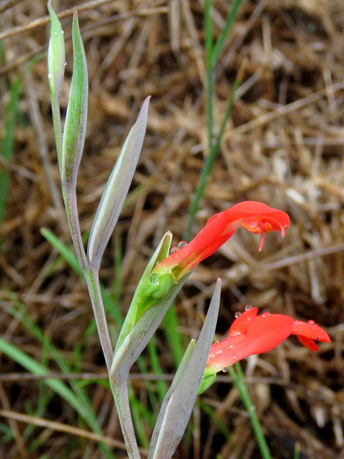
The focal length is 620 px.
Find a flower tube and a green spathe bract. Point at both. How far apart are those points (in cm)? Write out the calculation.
Flower tube: at (222, 232), depth ≈ 14.9 cm
Green spathe bract: at (141, 289), depth ≈ 14.1 cm
Gap in the image plane ≈ 2.3 cm
Depth gap = 14.9 - 14.1 = 0.8 cm
Straight-line distance = sqrt(gap in the image plane^2 + depth gap^2) = sqrt(2.3^2 + 0.8^2) = 2.4 cm
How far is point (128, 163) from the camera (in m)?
0.14
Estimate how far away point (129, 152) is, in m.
0.14
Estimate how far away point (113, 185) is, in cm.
14.4
